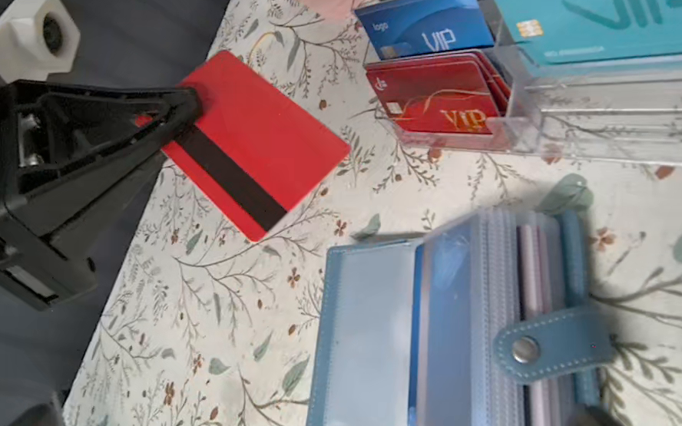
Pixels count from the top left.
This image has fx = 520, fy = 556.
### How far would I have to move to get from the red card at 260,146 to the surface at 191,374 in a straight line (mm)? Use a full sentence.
The actual distance between the red card at 260,146 and the surface at 191,374 is close to 314 mm.

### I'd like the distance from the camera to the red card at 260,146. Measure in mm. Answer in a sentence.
The distance between the camera and the red card at 260,146 comes out to 209 mm.

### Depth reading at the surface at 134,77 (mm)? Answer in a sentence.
The distance between the camera and the surface at 134,77 comes out to 693 mm.

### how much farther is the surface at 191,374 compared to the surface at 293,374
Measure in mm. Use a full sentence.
The distance from the camera to the surface at 191,374 exceeds that to the surface at 293,374 by 98 mm.

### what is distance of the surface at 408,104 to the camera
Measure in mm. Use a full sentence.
From the lens, the surface at 408,104 is about 316 mm away.

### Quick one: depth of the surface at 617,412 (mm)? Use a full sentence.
In this image, the depth of the surface at 617,412 is roughly 220 mm.

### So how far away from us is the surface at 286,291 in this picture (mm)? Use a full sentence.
From the look of it, the surface at 286,291 is 402 mm from the camera.

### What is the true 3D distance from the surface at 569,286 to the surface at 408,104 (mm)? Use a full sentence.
The actual distance between the surface at 569,286 and the surface at 408,104 is close to 135 mm.

